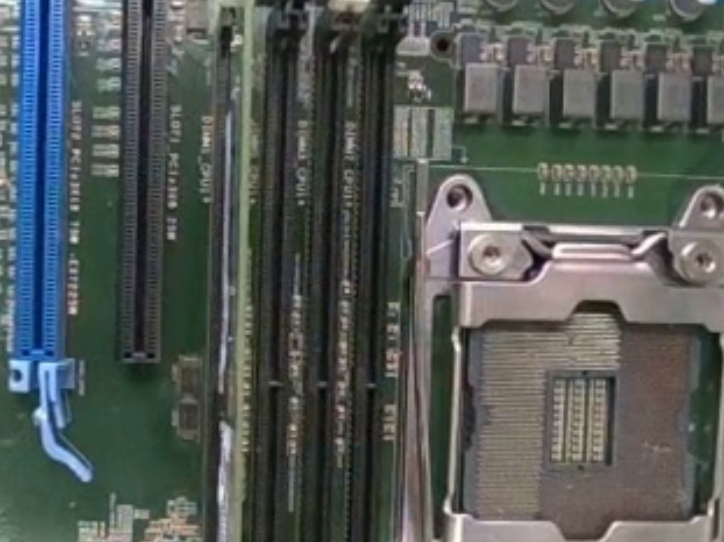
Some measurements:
So is the spot at (252, 43) further from the camera than 0.12 m, would you say? Write 1 for yes and 0 for no.
1

So is the spot at (208, 52) further from the camera than 0.38 m, would you say? Write 1 for yes and 0 for no.
0

So is the spot at (224, 454) further from the camera than 0.4 m, would you say? Write 1 for yes and 0 for no.
0

So is the spot at (427, 405) further from the camera than 0.1 m, would you say? Write 1 for yes and 0 for no.
1

So is the spot at (380, 312) further from the camera than 0.1 m, would you say? Write 1 for yes and 0 for no.
1

So is the spot at (524, 131) further from the camera than 0.35 m, would you say? Write 1 for yes and 0 for no.
0

how far is the spot at (524, 131) from the spot at (252, 43) in real life
about 0.063 m

